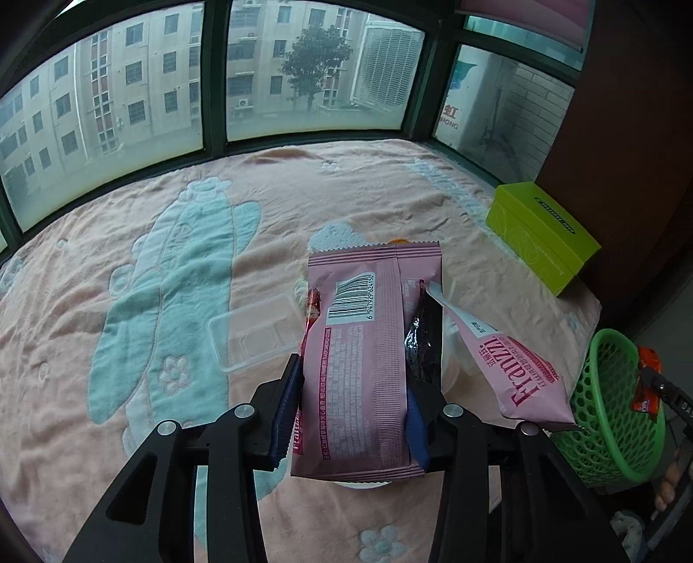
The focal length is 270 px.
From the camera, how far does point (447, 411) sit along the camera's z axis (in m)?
0.075

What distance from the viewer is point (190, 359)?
8.61 inches

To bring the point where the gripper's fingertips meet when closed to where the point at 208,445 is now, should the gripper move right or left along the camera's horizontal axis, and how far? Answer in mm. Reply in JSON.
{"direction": "left", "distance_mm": 42}

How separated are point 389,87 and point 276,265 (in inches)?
27.02

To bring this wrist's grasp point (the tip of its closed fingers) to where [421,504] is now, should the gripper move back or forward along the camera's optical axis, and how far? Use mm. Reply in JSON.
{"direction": "forward", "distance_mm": 32}

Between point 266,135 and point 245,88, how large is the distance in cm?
14.4

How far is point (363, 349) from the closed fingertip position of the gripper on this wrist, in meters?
0.027

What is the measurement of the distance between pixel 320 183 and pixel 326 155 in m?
0.149

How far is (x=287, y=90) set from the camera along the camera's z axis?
1.610 ft

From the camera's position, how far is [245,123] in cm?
50.2

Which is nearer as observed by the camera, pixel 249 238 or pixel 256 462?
pixel 256 462

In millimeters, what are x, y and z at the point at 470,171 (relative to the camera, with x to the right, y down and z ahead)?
(363, -360, 657)

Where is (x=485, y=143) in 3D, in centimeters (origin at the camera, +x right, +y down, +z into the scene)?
(60.2, -65.5, 90.1)

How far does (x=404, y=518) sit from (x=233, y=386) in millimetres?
185

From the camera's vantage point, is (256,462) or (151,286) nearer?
(256,462)

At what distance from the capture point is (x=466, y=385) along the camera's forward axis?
239 mm

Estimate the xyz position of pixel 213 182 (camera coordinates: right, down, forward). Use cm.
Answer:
(-24.6, -20.8, 42.1)

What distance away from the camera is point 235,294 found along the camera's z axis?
0.900 ft

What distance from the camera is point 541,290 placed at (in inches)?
13.95

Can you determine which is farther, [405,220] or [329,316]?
[405,220]

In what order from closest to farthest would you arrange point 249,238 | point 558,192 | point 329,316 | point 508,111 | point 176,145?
point 329,316 → point 249,238 → point 558,192 → point 176,145 → point 508,111

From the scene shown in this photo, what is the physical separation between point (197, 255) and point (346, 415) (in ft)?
0.980

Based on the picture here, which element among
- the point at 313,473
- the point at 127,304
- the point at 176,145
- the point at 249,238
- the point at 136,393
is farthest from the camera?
the point at 176,145

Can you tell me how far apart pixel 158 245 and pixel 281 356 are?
250 millimetres

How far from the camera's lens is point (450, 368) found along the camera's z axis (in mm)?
249

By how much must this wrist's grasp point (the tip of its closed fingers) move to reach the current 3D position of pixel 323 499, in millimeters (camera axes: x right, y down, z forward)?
(-17, 123, 31)

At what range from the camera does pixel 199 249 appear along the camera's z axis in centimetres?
30.7
